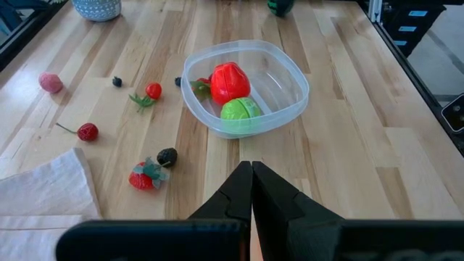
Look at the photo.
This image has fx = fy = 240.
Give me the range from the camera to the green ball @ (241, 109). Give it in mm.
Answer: 302 mm.
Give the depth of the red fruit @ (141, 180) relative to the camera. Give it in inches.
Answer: 10.8 in.
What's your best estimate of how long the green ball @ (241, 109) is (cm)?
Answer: 4.9 cm.
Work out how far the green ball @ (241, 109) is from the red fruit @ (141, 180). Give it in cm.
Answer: 14.9 cm.
